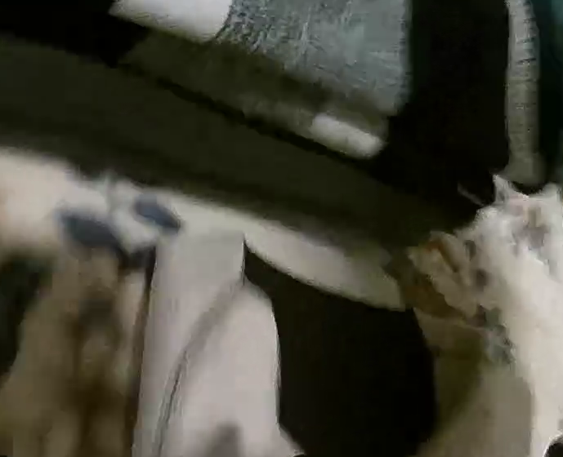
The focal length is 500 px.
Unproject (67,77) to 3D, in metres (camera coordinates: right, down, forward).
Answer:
(-0.064, -0.051, 0.145)

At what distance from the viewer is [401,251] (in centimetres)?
32.7

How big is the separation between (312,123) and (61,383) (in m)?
0.131

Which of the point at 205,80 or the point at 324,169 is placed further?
the point at 324,169

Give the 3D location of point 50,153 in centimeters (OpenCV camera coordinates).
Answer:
(-8.8, -3.2, 17.9)

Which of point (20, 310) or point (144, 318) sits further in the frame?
point (144, 318)

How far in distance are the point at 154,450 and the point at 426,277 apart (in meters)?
0.233

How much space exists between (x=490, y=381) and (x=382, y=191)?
0.218 metres

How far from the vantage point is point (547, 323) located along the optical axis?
50.1cm

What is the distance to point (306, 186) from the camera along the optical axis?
216 millimetres

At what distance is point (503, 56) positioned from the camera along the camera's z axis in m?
0.199

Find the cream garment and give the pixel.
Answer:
[210, 430]

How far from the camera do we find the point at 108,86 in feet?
0.506

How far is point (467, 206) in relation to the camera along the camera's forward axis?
257 mm

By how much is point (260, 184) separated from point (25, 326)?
0.356ft

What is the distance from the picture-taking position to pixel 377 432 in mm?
249

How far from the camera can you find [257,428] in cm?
19.6
